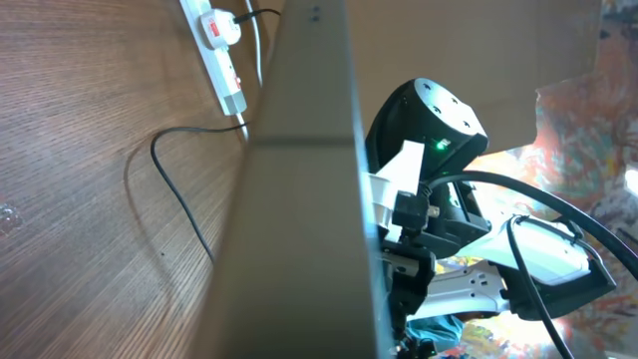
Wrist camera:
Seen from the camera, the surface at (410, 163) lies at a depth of fifteen centimetres.
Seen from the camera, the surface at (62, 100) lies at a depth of twenty-five centimetres.
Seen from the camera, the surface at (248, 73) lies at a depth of sixty-four centimetres.
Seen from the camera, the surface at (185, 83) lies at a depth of forty-two centimetres.
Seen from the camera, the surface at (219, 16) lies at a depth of forty-five centimetres.
